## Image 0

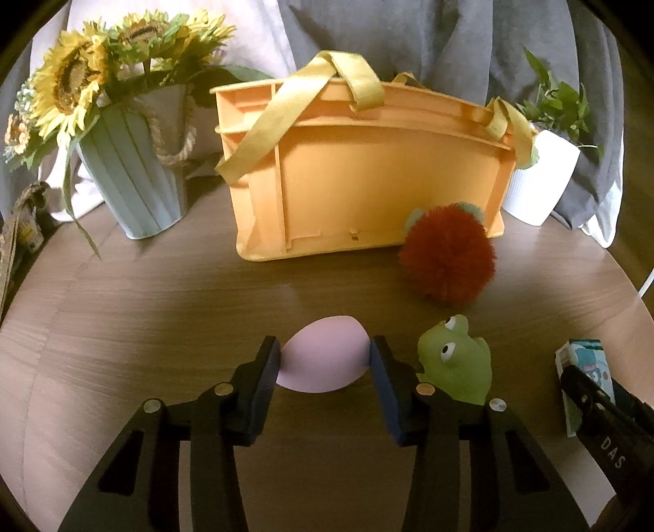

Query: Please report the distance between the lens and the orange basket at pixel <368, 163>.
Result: The scene depth at the orange basket at pixel <368, 163> is 16.6 cm.
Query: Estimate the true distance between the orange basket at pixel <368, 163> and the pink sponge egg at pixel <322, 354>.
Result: The direct distance between the orange basket at pixel <368, 163> and the pink sponge egg at pixel <322, 354> works out to 13.2 cm.
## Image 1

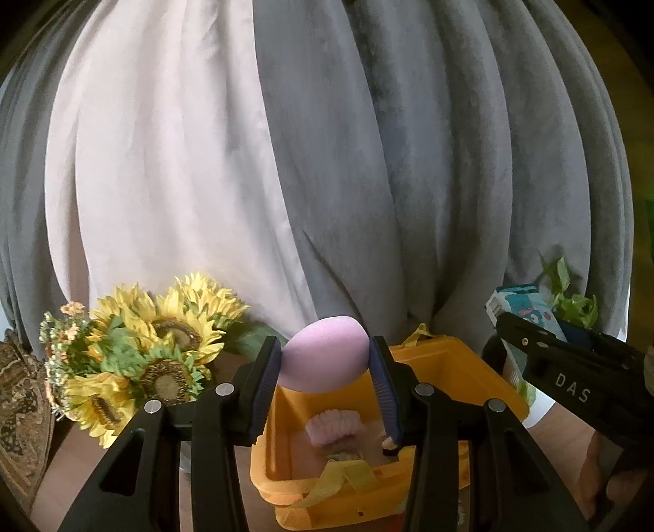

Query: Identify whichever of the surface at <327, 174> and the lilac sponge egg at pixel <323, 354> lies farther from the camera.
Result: In terms of distance to the camera, between the surface at <327, 174> and the lilac sponge egg at pixel <323, 354> the larger belongs to the surface at <327, 174>.
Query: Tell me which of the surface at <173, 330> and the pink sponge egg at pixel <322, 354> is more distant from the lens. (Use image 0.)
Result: Checking the surface at <173, 330> against the pink sponge egg at pixel <322, 354>, the farther from the camera turns out to be the surface at <173, 330>.
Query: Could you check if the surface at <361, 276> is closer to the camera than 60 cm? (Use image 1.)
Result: Yes.
